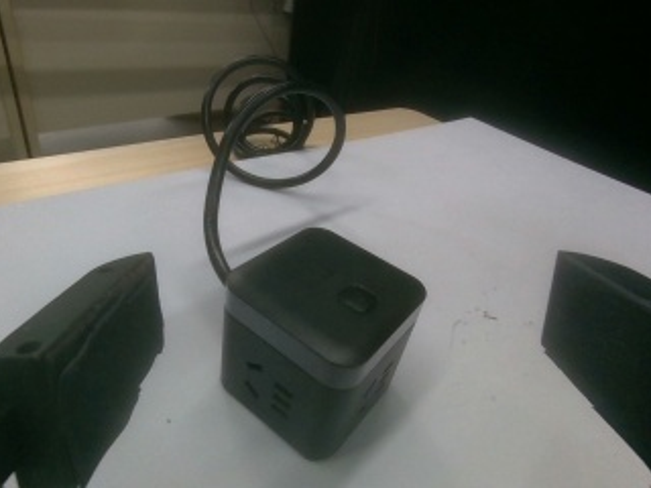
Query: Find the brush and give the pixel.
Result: not in this picture
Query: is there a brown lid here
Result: nope
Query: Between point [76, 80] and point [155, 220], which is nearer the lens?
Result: point [155, 220]
